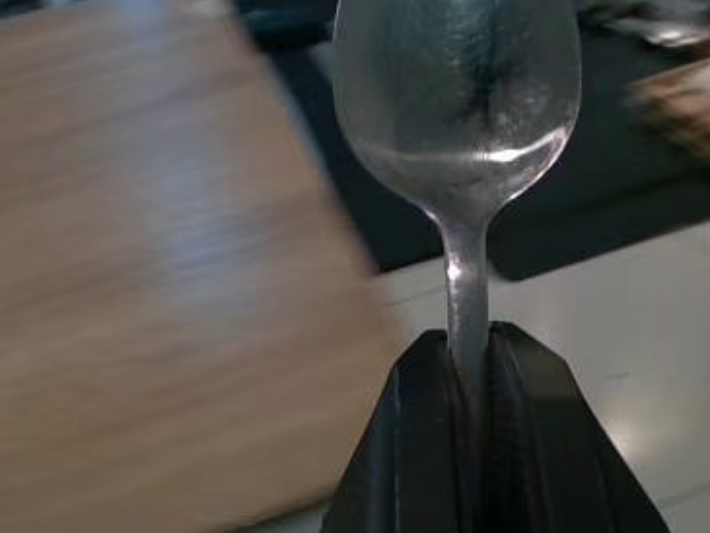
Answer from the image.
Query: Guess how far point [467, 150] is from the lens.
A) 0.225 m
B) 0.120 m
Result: B
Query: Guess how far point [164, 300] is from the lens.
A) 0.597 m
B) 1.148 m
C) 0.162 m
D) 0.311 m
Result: D
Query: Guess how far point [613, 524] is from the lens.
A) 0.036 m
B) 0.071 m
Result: B
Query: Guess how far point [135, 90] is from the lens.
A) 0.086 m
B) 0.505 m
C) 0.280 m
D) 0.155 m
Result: B
